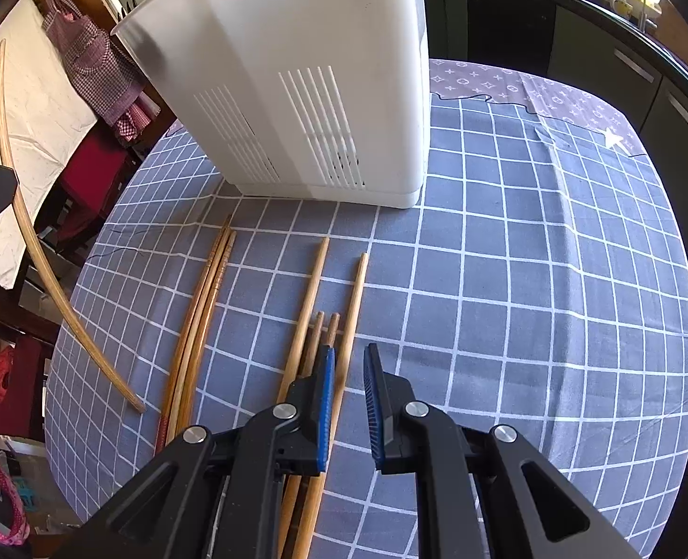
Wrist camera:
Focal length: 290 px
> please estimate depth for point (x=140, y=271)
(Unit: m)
It's about 0.203 meters away.
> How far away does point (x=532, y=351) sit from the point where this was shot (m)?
About 0.118 meters from the camera.
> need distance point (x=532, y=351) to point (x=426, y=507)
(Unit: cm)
It comes to 10.6 centimeters.
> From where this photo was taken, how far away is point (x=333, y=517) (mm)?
Roughly 106 millimeters.
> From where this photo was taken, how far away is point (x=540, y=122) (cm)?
Approximately 17.7 centimeters.
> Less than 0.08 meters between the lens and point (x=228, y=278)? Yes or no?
No.
